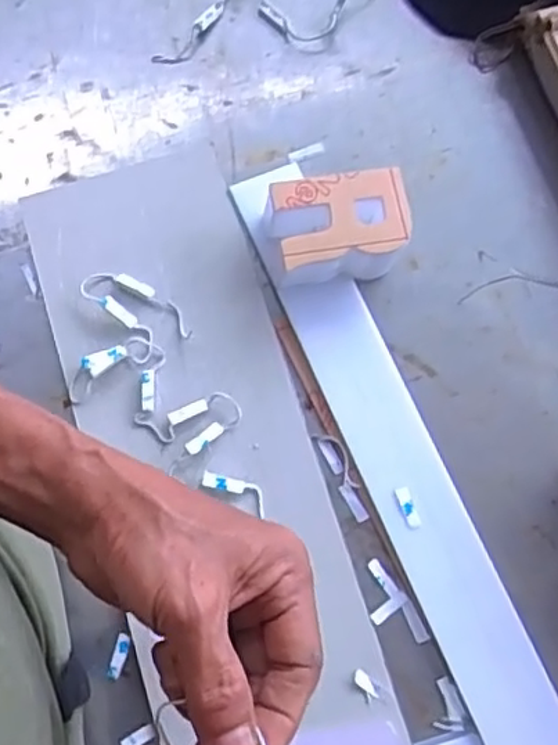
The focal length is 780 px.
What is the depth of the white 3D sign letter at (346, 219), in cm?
49.7
